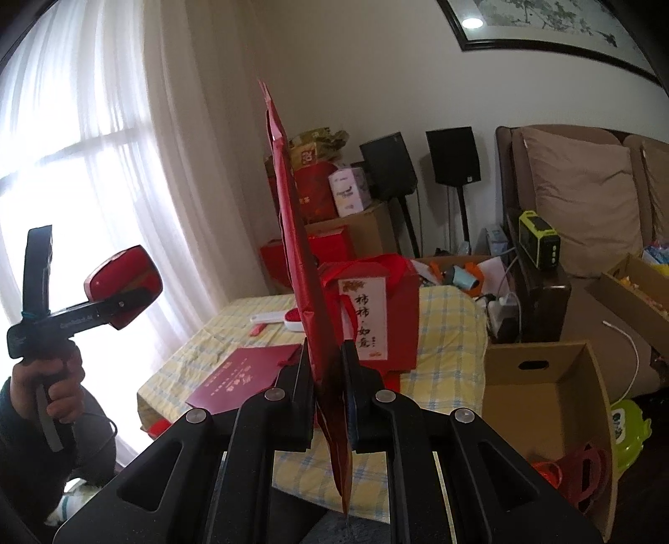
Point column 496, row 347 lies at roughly 39.3 cm from the camera.
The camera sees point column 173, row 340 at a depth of 69.3 cm.
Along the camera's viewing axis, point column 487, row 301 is 64.8 cm out.
